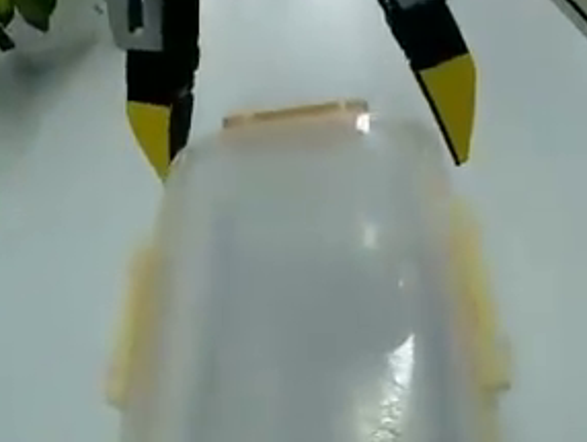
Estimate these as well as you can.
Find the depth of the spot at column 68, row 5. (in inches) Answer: 16.7
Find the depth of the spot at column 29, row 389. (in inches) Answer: 8.1
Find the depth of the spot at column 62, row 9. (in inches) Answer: 16.6
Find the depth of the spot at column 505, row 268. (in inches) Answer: 7.7
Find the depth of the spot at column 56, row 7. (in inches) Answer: 16.4
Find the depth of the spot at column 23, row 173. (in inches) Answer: 13.4
